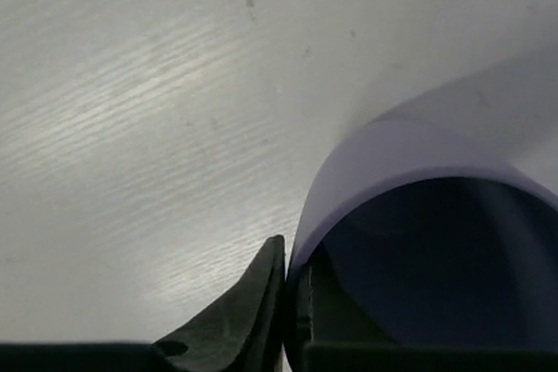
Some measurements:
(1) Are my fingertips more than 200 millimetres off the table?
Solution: no
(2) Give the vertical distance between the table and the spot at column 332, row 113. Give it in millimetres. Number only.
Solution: 0
